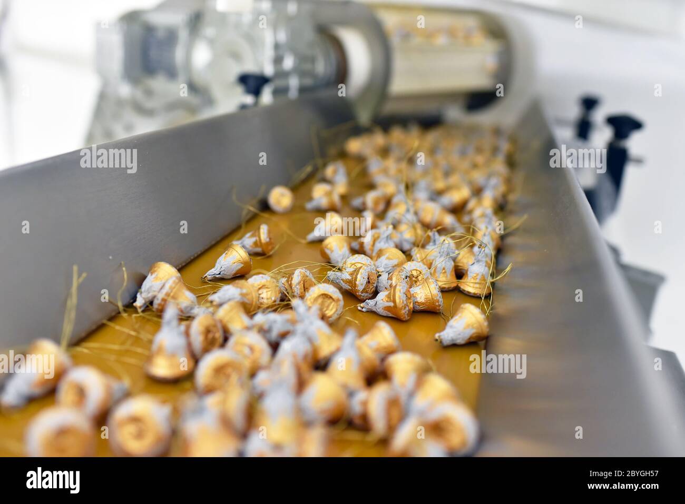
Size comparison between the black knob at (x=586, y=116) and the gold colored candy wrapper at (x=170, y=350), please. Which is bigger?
The black knob

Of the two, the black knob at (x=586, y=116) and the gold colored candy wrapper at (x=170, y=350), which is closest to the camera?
The gold colored candy wrapper

